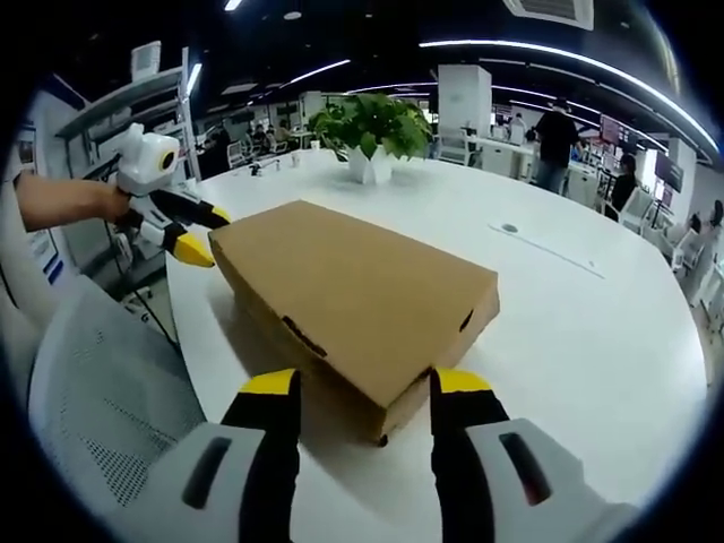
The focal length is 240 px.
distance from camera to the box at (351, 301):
0.14 m.
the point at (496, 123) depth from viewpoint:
4.37 m.
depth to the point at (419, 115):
0.60 m.
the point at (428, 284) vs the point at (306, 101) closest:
The point at (428, 284).
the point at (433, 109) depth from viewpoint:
4.70 m.
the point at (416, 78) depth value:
4.49 m.
